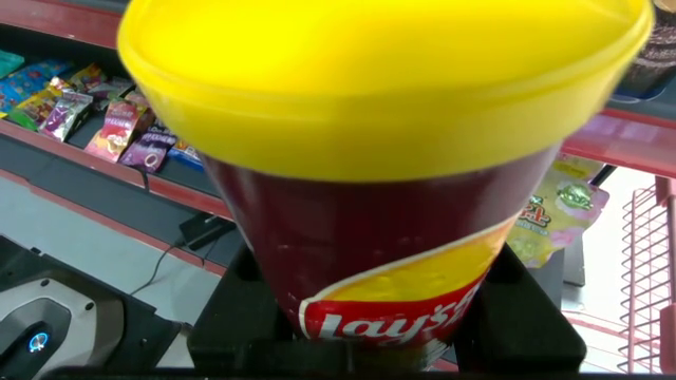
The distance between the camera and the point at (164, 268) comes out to 47.5 in.
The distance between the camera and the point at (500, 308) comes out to 3.1 in.
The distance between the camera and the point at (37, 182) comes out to 52.3 in.
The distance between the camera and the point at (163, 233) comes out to 45.7 in.
